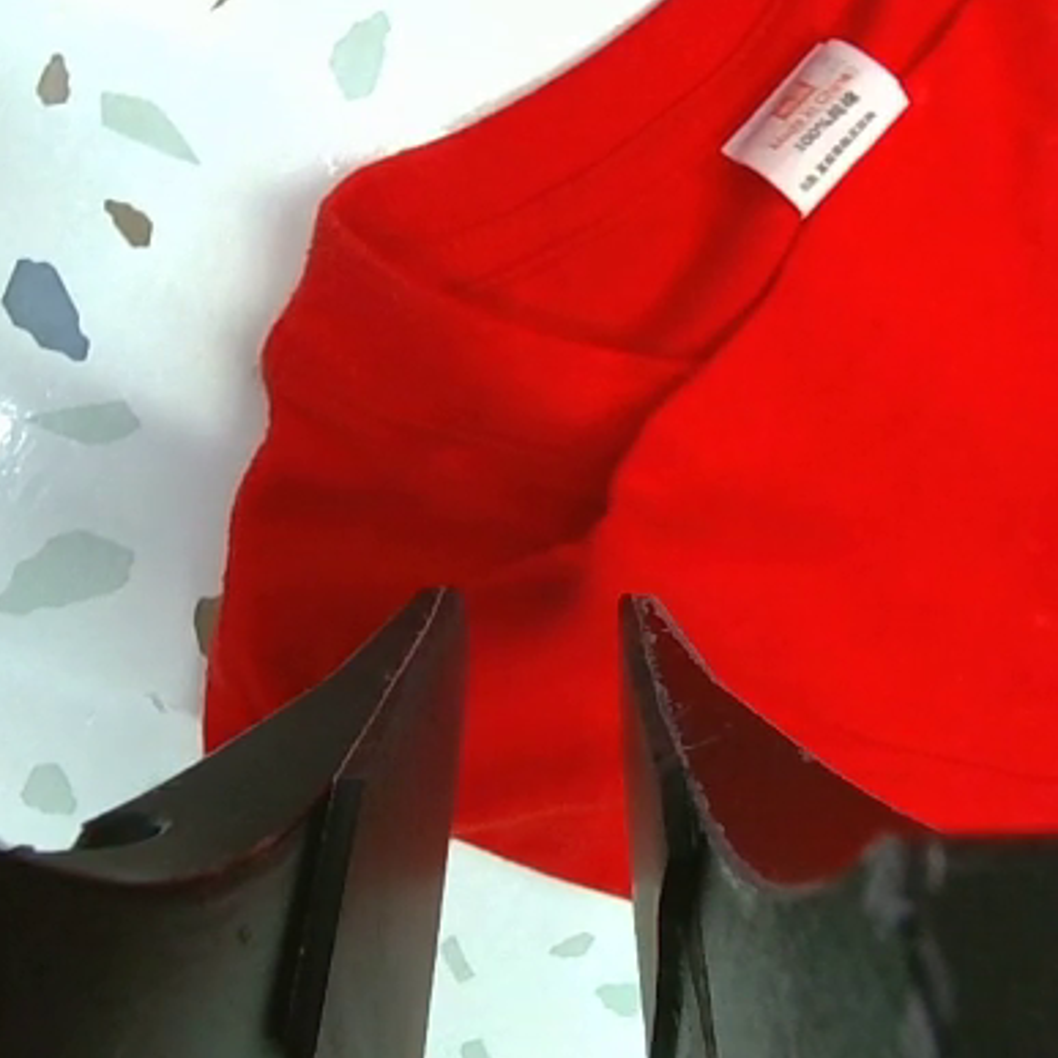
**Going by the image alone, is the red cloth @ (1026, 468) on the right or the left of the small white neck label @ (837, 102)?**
Right.

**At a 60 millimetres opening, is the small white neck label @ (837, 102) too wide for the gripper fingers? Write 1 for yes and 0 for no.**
0

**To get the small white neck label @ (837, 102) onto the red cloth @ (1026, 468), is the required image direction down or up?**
Down.

